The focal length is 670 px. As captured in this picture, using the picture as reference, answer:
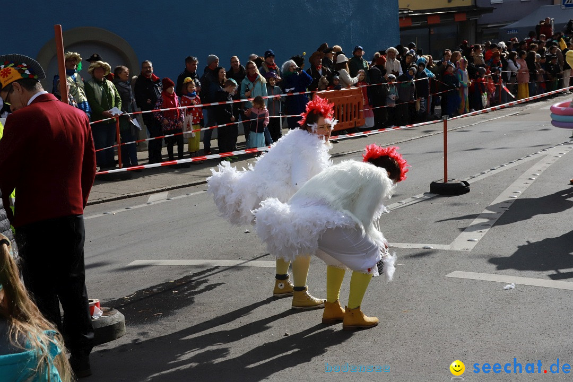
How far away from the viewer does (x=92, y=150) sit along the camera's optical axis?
15.1ft

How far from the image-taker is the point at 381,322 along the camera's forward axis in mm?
5305

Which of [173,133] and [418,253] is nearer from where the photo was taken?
[418,253]

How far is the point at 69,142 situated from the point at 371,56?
70.5ft

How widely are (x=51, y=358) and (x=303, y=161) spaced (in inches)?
138

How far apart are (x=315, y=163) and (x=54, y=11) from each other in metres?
11.8

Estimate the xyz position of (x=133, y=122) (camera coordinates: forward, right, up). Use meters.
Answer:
(13.13, -3.02, 1.35)

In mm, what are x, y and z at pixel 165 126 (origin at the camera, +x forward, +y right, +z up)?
(13656, -2478, 1324)

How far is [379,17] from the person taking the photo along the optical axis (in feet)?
81.4

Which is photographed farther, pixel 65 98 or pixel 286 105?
pixel 286 105

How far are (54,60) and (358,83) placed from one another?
7.73 metres

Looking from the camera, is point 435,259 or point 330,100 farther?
point 330,100

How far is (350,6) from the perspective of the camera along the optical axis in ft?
77.1

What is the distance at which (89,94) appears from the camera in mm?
12398

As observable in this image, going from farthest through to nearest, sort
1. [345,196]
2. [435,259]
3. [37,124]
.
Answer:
[435,259], [345,196], [37,124]

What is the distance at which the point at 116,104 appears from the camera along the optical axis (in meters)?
13.0

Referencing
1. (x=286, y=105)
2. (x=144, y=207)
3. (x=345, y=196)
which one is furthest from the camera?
(x=286, y=105)

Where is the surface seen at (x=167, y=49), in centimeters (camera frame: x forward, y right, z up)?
(1769, -315, 376)

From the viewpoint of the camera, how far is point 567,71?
2759 centimetres

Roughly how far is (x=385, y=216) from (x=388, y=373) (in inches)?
183

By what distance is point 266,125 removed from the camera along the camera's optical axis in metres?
14.8

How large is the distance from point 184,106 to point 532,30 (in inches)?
1164

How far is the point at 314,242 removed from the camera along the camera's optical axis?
16.1ft
